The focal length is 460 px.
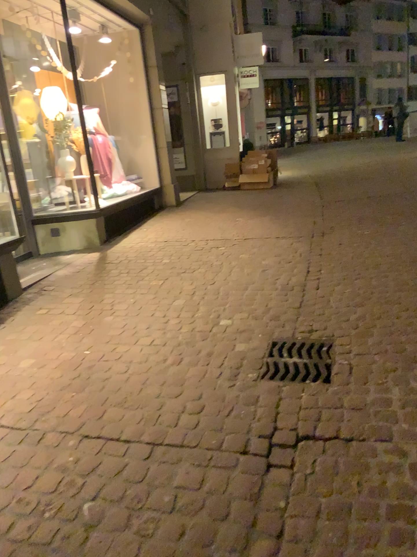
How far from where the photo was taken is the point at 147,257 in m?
4.76

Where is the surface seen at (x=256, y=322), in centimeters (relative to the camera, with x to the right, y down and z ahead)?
(32, 30, 310)

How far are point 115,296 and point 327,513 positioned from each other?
2577 mm

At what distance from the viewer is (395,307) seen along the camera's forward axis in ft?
9.89

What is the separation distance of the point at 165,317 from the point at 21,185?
178 cm

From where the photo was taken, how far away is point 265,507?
166 cm

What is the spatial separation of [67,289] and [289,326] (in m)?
2.05

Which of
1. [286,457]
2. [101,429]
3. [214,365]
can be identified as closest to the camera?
[286,457]

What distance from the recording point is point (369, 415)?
6.60 feet

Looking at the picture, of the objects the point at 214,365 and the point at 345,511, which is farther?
the point at 214,365

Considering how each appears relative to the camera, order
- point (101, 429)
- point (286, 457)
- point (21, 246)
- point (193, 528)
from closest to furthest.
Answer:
point (193, 528), point (286, 457), point (101, 429), point (21, 246)

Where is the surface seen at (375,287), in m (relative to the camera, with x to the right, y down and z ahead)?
(1.23, 0.07, 3.38)

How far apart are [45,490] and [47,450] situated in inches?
9.6

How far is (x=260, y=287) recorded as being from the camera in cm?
368

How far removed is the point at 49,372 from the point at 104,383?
0.40 meters

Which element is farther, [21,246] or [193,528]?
[21,246]

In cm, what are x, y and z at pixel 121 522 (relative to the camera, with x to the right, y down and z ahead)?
(-31, 87, 165)

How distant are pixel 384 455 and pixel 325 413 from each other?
345 mm

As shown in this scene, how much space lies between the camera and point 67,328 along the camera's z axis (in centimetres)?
327

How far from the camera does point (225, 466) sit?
187cm

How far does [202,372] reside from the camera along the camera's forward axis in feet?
8.42

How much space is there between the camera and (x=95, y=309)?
3563mm
